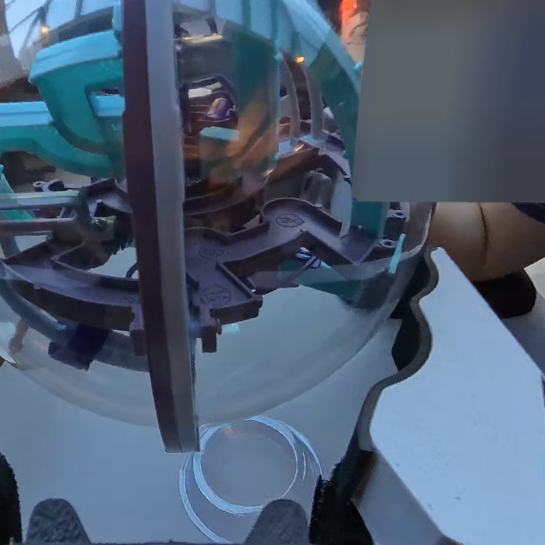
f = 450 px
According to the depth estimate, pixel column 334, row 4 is 4 inches from the camera.
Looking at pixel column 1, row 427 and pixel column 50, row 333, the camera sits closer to pixel column 50, row 333.
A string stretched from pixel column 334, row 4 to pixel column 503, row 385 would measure 3 inches.
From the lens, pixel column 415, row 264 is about 5 inches away.
